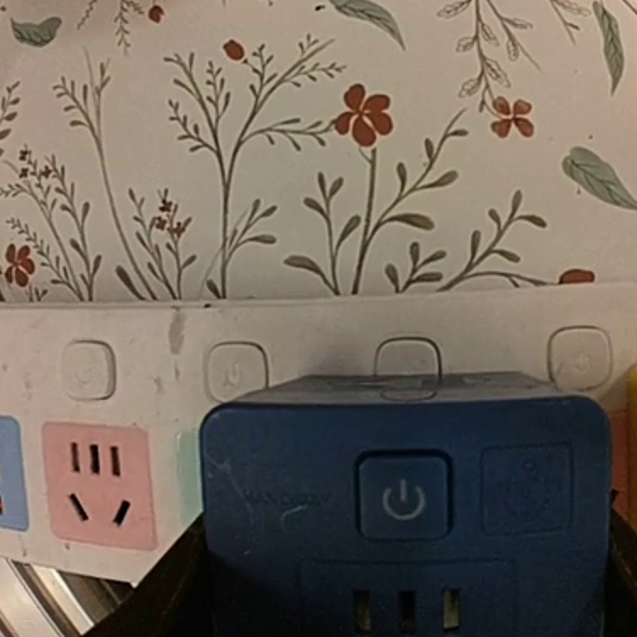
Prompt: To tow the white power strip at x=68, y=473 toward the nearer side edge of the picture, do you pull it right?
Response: no

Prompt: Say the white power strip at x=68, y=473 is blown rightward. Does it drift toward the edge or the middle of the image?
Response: the middle

